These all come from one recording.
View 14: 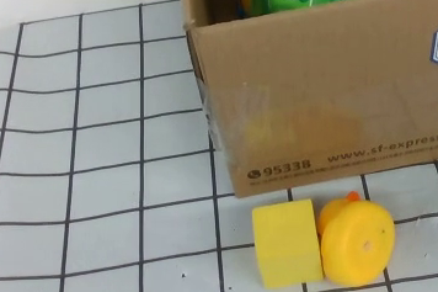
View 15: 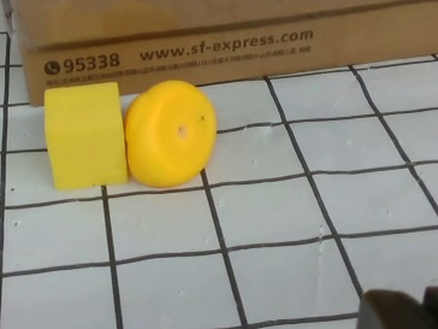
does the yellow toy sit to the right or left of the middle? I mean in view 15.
left

